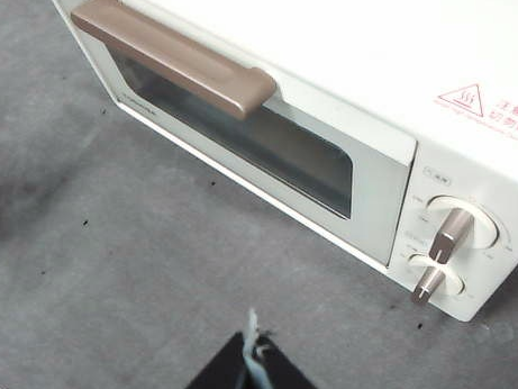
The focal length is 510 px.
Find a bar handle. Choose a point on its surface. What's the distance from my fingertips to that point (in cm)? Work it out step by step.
Where the fingertips would meet: pixel (251, 344), depth ≈ 13.4 cm
Bar handle: pixel (236, 88), depth ≈ 25.6 cm
Ahead = object depth - fingertip depth = 25.6 - 13.4 = 12.2 cm
Right of the fingertips ≈ -0.8 cm
Down from the fingertips ≈ -10.6 cm
Straight-line distance = sqrt(ahead^2 + right^2 + down^2) = sqrt(12.2^2 + (-0.8)^2 + (-10.6)^2) = 16.2 cm
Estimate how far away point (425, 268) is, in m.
0.317
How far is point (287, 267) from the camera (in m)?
0.417
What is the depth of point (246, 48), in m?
0.255
